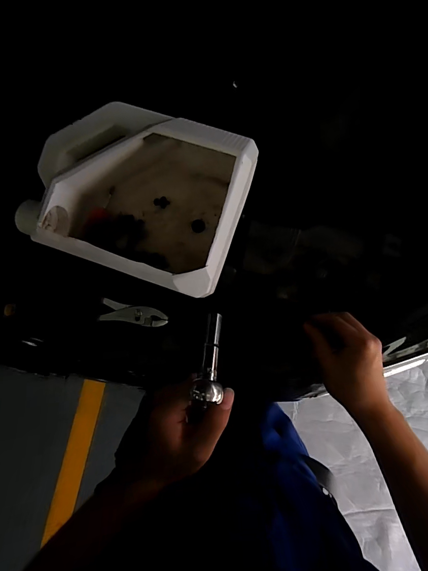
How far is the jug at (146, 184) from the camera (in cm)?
41.6
